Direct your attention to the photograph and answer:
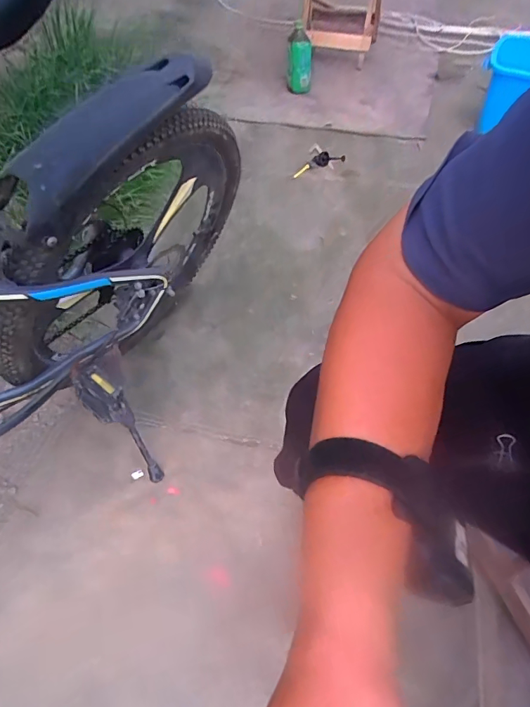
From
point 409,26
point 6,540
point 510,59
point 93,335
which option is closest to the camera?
point 6,540

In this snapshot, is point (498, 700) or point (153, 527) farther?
point (153, 527)

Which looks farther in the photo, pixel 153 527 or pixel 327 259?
pixel 327 259

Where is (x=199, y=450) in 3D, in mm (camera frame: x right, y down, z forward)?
(-120, 180, 838)

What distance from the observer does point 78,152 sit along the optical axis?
47.2 cm

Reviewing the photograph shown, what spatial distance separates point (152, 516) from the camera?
77.0cm

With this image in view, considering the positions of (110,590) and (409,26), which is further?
(409,26)

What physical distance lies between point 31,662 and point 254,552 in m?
0.345

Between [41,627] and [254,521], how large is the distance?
0.346 meters

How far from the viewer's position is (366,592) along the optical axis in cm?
20.8

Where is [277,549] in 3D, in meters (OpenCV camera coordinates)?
(0.020, 0.319, 0.736)

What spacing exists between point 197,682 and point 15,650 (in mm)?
261

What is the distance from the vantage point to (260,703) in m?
0.625

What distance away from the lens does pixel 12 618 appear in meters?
0.665

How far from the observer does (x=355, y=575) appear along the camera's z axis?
0.212m

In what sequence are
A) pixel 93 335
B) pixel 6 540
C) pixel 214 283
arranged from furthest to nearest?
1. pixel 214 283
2. pixel 93 335
3. pixel 6 540

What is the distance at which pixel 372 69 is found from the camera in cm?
165.4

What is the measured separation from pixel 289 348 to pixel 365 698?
2.617ft

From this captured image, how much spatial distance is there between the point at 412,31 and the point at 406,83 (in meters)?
0.383

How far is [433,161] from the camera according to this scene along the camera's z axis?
1309 mm

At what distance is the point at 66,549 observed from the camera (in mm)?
722

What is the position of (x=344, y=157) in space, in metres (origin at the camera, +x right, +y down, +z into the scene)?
(0.232, -0.576, 1.330)

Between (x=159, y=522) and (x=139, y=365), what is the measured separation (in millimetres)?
324
